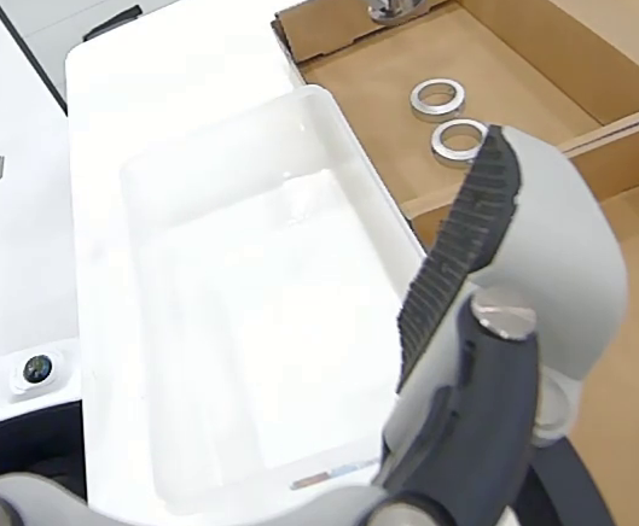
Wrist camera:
What's the distance to the spot at pixel (161, 76) from the camera position?
(A) 146.8 cm (B) 72.1 cm (C) 209.4 cm (D) 102.9 cm
B
Report the depth value at the spot at pixel (366, 342).
(A) 128.1 cm (B) 28.3 cm (C) 77.5 cm (D) 46.8 cm
D
How far is the spot at pixel (524, 70) from me, looking through this camera?
(A) 59.2 cm (B) 18.3 cm (C) 32.9 cm
A
camera to the spot at pixel (530, 217) distance pls
(A) 15.8 cm (B) 8.9 cm
B
From the camera's point of view, which is nearer: the spot at pixel (303, 374) or the spot at pixel (539, 282)?
(A) the spot at pixel (539, 282) (B) the spot at pixel (303, 374)
A
Depth of the spot at pixel (22, 288) from the viewer?
(A) 214.8 cm (B) 143.3 cm
B
